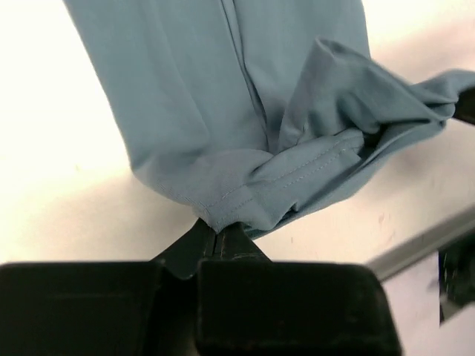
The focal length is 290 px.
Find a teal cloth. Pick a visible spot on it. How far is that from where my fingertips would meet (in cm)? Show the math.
Where the fingertips would meet: at (221, 213), depth ≈ 14.9 cm
Teal cloth: at (257, 113), depth ≈ 24.3 cm
Ahead = object depth − fingertip depth = 24.3 − 14.9 = 9.4 cm
Right of the fingertips ≈ 2.7 cm
Down from the fingertips ≈ -7.3 cm
Total distance = √(ahead² + right² + down²) = √(9.4² + 2.7² + (-7.3)²) = 12.2 cm
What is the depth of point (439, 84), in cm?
16.4
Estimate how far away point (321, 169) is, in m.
0.15
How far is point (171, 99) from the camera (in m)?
0.22
